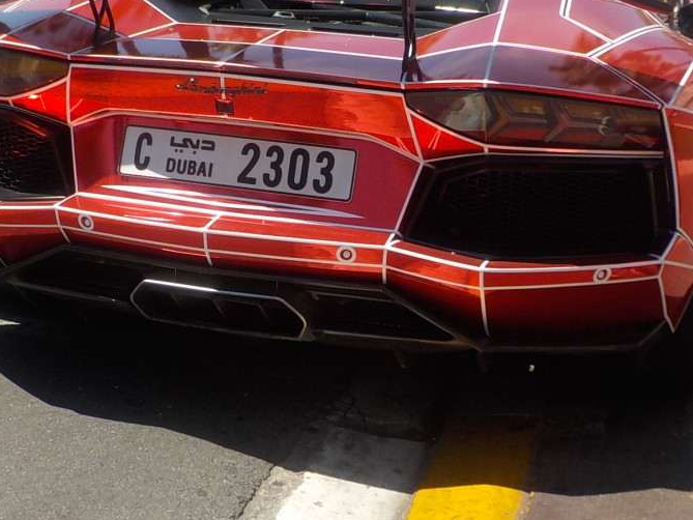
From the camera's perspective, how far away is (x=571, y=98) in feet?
8.35

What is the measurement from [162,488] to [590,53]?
138 cm

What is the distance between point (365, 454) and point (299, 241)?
705 millimetres

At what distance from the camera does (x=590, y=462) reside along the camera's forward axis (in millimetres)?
3042

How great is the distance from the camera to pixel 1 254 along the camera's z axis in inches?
118

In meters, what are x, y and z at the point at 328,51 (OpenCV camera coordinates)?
(-0.04, -0.48, 2.77)

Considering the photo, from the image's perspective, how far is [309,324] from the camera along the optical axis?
2.75m

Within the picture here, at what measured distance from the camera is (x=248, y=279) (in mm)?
2736

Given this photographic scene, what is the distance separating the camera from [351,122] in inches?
104

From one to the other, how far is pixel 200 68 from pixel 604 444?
4.63 feet

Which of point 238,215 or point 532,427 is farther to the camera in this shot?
point 532,427

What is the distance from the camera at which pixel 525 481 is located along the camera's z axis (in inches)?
116

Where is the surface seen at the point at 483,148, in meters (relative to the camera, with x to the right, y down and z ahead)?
(0.29, -0.24, 2.57)

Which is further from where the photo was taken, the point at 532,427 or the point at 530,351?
the point at 532,427

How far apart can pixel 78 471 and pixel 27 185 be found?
0.72 meters

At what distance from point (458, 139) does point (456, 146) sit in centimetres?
2

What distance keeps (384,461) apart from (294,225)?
0.74 metres

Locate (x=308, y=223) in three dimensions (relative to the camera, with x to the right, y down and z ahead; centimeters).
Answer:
(-8, -8, 268)

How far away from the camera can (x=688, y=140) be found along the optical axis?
271 centimetres

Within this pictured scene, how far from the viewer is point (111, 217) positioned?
2789 mm
